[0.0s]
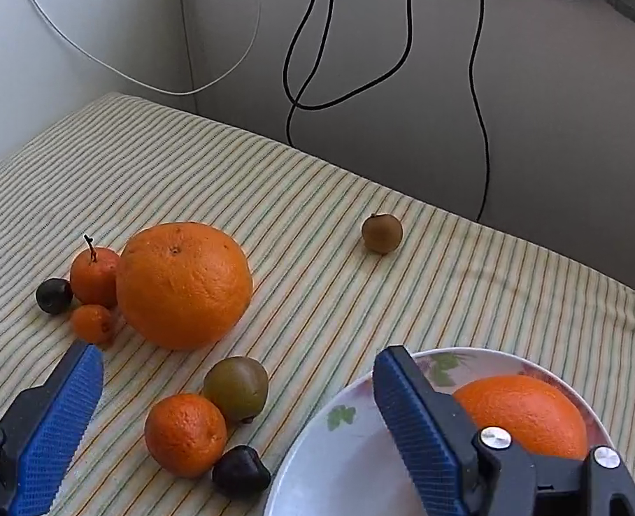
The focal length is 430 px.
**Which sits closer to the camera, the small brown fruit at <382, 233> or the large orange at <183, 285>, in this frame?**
The large orange.

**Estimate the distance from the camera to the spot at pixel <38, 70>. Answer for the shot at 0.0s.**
Roughly 33.3 cm.

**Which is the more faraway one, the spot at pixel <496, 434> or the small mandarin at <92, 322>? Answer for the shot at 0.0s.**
The small mandarin at <92, 322>.

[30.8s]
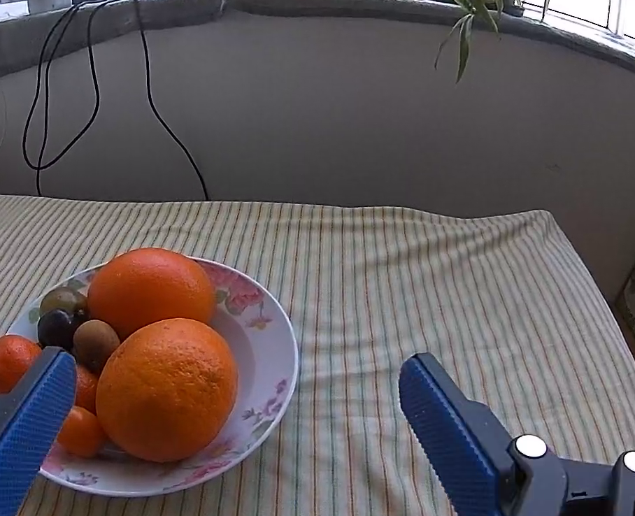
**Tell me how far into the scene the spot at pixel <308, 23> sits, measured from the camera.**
Roughly 42.8 cm.

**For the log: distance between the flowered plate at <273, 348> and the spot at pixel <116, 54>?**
Roughly 40.8 cm.

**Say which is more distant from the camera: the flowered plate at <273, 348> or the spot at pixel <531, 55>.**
The spot at pixel <531, 55>.

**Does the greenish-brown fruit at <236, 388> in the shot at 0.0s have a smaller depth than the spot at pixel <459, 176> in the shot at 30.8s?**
Yep.

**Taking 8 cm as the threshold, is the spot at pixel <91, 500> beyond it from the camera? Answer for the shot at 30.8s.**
Yep.

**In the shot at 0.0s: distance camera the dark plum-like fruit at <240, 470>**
Roughly 17.0 cm.

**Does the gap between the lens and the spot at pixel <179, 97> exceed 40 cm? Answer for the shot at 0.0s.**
Yep.

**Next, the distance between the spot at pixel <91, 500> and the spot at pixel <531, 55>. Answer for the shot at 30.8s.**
Roughly 59.4 cm.

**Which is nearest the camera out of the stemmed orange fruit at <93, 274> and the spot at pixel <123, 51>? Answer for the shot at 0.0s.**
The stemmed orange fruit at <93, 274>.

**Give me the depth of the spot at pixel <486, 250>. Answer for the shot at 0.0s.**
Roughly 29.1 cm.

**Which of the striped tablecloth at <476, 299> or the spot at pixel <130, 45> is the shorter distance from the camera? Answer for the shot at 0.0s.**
The striped tablecloth at <476, 299>.

